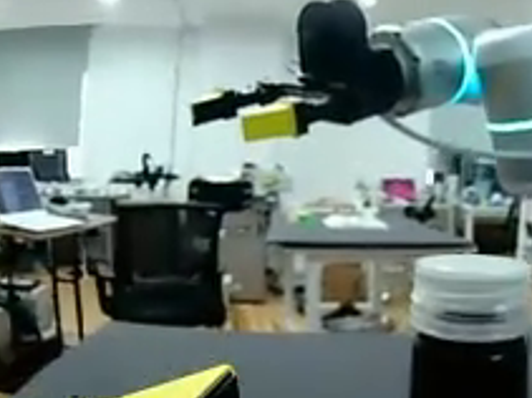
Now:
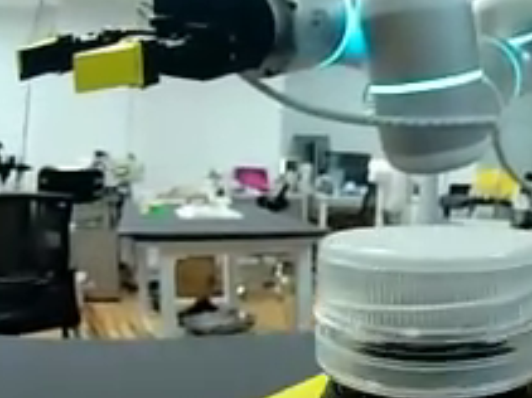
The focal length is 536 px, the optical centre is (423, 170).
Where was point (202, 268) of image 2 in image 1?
[348, 274]
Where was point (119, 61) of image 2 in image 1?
[276, 119]
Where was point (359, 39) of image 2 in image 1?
[476, 82]
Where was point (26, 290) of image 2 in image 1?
[173, 290]
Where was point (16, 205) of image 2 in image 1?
[165, 213]
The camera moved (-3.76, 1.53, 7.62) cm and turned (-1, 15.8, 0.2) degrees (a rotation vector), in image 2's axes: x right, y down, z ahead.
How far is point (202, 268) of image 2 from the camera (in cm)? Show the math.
Same point in image 1: (348, 274)
Lens distortion: too large to triangulate
Estimated depth ~ 225.8 cm
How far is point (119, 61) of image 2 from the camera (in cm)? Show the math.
Same point in image 1: (276, 119)
Lens distortion: too large to triangulate
Estimated depth ~ 25.2 cm
